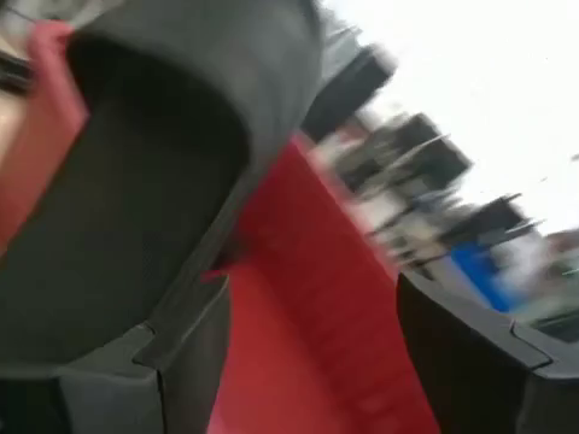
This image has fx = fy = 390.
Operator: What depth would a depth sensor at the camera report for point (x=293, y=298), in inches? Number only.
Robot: 25.8
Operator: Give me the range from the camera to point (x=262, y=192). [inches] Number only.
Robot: 27.8
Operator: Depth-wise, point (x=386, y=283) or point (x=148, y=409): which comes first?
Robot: point (x=148, y=409)
